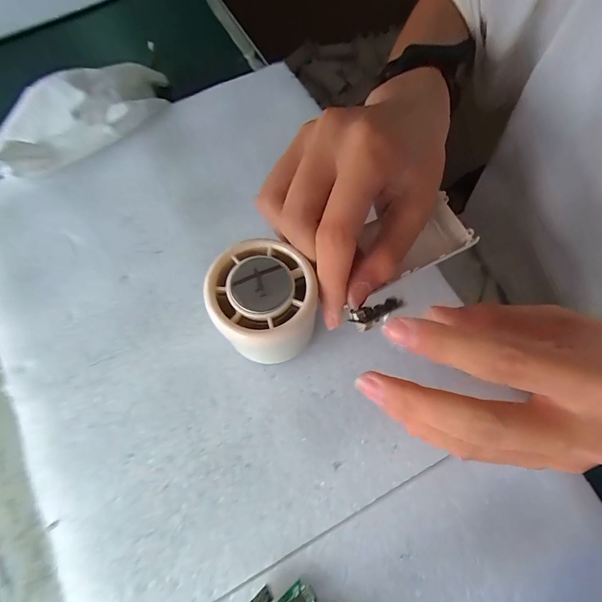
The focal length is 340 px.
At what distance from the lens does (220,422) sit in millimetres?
197

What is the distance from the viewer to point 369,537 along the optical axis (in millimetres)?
167

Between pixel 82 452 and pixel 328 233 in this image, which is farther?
pixel 82 452

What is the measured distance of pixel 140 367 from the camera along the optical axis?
21.3 centimetres

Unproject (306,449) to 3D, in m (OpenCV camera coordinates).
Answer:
(0.004, 0.086, 0.187)

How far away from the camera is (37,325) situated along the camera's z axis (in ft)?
0.760

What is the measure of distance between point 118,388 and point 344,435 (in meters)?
0.138

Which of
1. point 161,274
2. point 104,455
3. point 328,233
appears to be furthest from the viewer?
point 161,274

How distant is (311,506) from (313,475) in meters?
0.016

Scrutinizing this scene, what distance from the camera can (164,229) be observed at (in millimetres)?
254

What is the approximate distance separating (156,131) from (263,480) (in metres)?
0.267

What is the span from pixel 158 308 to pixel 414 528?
0.200 m

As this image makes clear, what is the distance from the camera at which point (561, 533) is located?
16.1 cm

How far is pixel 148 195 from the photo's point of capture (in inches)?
10.41

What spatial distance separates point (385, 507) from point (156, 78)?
0.389 m

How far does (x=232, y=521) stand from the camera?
175mm

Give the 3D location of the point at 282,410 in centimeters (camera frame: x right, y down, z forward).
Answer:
(-1.0, 6.6, 19.7)

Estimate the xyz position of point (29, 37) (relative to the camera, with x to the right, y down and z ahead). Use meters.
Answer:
(-0.265, -0.257, 0.390)

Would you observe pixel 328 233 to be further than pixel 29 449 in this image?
No

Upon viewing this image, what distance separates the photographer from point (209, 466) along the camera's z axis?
0.187 meters

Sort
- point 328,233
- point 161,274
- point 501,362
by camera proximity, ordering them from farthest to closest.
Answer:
point 161,274 → point 328,233 → point 501,362

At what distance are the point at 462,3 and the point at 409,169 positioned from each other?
0.688ft

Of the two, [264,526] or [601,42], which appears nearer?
[264,526]
